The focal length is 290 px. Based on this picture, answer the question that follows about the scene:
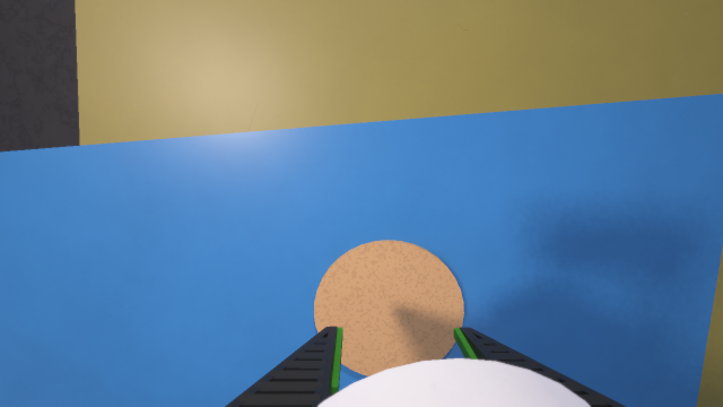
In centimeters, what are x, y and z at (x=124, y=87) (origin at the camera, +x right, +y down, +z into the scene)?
(-13.1, -6.4, 16.1)

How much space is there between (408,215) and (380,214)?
1.7cm

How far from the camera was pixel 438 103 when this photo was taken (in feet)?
0.52

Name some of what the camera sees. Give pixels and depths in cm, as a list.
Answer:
- coaster (390, 305): 17.7 cm

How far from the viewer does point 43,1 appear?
0.78 metres

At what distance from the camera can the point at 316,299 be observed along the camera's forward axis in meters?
0.18

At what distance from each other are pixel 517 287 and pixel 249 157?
0.583 feet

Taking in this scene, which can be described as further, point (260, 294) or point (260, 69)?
point (260, 294)

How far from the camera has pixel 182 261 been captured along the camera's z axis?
0.588ft

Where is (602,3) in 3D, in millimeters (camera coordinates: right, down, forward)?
(122, -101, 147)

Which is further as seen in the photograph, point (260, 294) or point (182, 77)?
point (260, 294)

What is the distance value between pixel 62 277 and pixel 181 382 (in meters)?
0.10

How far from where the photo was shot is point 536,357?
18.6cm

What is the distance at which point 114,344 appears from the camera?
0.19 metres

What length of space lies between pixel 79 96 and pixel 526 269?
0.904ft

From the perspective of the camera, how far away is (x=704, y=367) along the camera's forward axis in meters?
0.18

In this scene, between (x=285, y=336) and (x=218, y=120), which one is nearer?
(x=218, y=120)

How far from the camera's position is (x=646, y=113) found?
156mm
